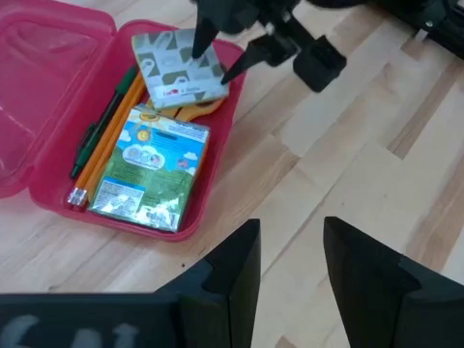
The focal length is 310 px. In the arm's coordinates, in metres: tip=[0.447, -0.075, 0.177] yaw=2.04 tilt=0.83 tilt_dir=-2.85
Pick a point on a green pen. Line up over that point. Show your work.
Green pen: at (97, 129)
Where the gripper would land: (234, 292)
Offset right in the picture: about -0.139 m
Offset up in the picture: about 0.141 m
Picture right, in the arm's axes = (cos(yaw), sin(yaw)) = (cos(2.04), sin(2.04)) = (-0.452, 0.892)
Picture up, in the arm's axes = (-sin(yaw), cos(yaw)) = (-0.892, -0.452)
Move = offset right * picture right + offset up * picture up = -0.139 * (-0.452, 0.892) + 0.141 * (-0.892, -0.452) = (-0.063, -0.188) m
New position = tip + move = (0.447, -0.075) + (-0.063, -0.188) = (0.384, -0.263) m
Distance to move = sqrt((-0.063)^2 + (-0.188)^2) = 0.198 m
Lined up before the move (within 0.02 m)? 0.198 >= 0.02, so no
